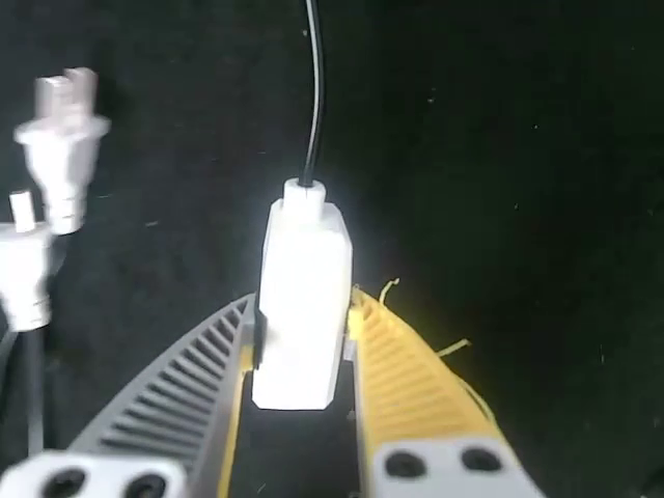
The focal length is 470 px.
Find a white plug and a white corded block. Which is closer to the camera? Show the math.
White plug: pixel (60, 139), depth ≈ 14.9 cm
White corded block: pixel (307, 249), depth ≈ 11.6 cm
Comparison: 11.6 < 14.9
Answer: white corded block
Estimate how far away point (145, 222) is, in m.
0.167
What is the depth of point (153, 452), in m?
0.079
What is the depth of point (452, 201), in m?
0.167
